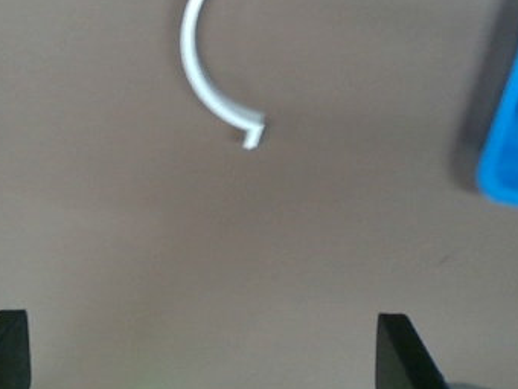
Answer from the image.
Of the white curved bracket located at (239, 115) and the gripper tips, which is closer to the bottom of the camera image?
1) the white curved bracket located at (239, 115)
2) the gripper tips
2) the gripper tips
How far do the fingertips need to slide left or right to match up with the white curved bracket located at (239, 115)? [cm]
1.0 cm to the right
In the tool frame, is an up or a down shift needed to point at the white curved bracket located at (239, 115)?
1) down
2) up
2) up
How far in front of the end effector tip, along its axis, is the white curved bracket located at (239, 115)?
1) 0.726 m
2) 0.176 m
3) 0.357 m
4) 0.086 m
3) 0.357 m
